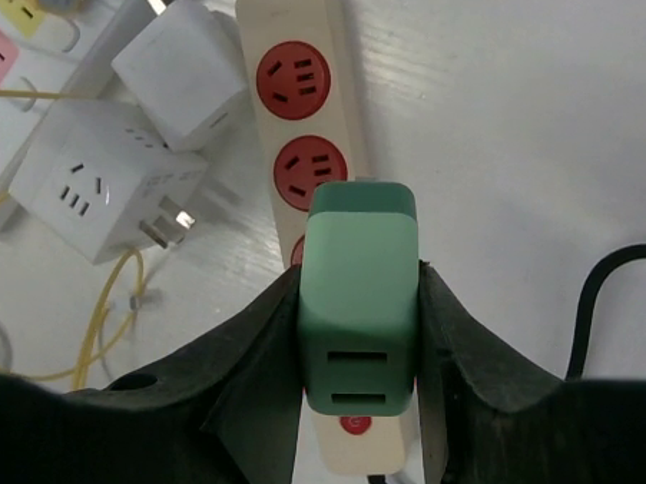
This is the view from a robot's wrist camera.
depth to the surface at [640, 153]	9.8 in.
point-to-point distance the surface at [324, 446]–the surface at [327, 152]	7.1 in.
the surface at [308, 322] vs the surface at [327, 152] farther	The surface at [327, 152].
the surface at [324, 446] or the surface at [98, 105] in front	The surface at [324, 446].
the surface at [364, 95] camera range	11.2 in.
